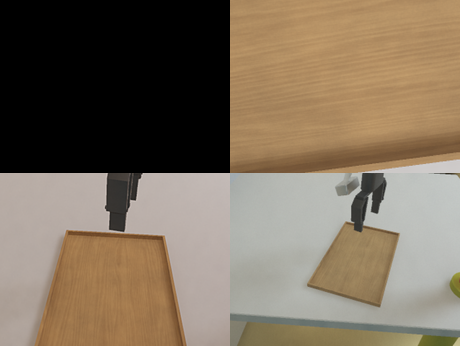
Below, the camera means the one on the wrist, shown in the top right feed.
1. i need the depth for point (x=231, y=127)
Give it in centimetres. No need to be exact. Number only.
23
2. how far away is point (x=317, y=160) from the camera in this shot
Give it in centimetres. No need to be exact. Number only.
23
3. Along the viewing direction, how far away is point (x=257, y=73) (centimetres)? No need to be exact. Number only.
21
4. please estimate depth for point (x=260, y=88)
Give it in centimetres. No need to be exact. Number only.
22
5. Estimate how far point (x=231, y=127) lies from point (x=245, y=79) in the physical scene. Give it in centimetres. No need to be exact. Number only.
3
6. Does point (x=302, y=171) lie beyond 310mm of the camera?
no
